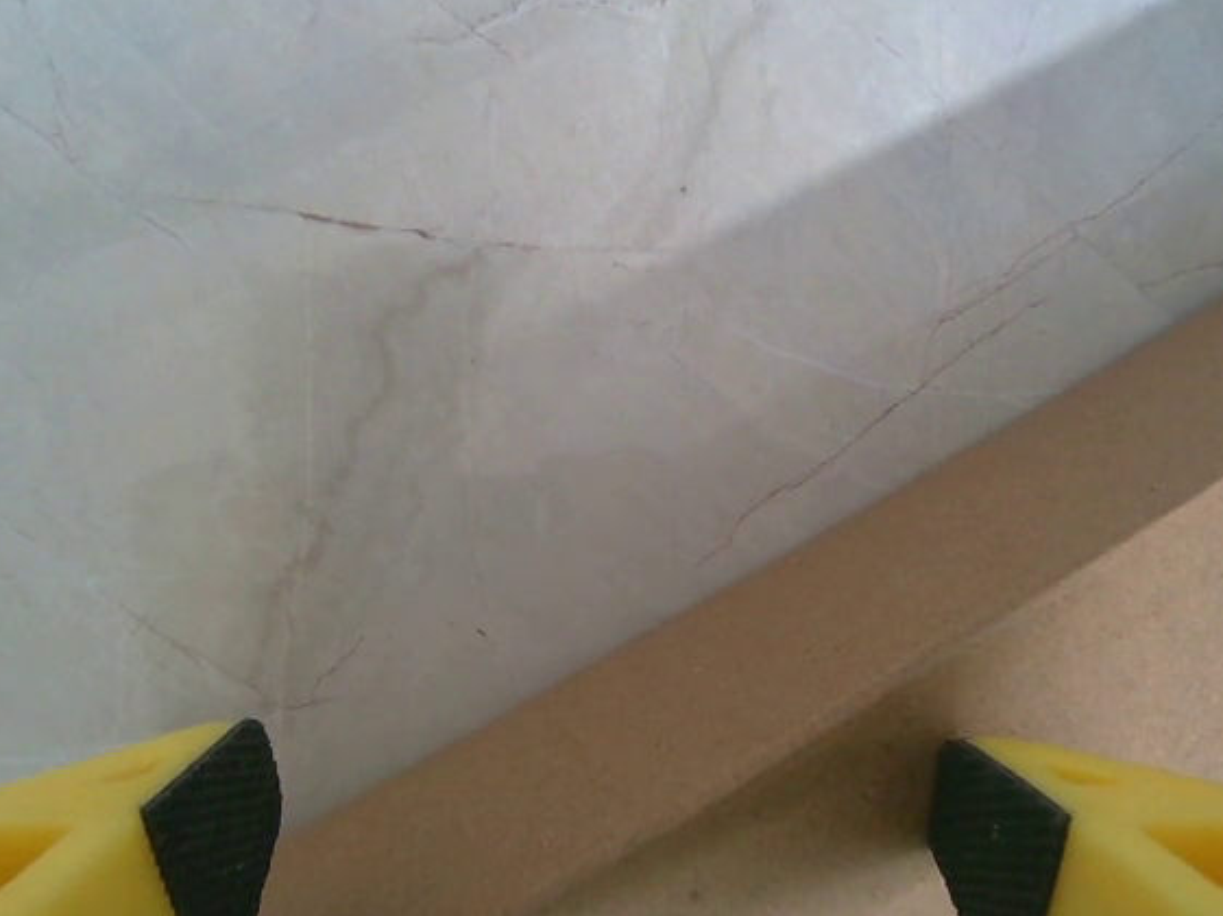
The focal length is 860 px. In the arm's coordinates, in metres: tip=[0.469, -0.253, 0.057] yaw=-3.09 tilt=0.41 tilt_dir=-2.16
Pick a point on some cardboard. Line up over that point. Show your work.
Cardboard: at (463, 845)
Spot straight below the gripper: (605, 773)
Error right in the image ≈ -0.014 m
Error up in the image ≈ -0.009 m
Image right, in the arm's axes = (cos(yaw), sin(yaw)) = (cos(-3.09), sin(-3.09)) = (-0.999, -0.052)
Image up, in the arm's axes = (-sin(yaw), cos(yaw)) = (0.052, -0.999)
Move = error right * image right + error up * image up = -0.014 * (-0.999, -0.052) + (-0.009) * (0.052, -0.999) = (0.014, 0.010) m
New position = tip + move = (0.469, -0.253) + (0.014, 0.010) = (0.483, -0.243) m
Length of the move = sqrt(0.014^2 + 0.010^2) = 0.017 m
Lined up before moving (within 0.02 m)? 0.017 < 0.02, so yes
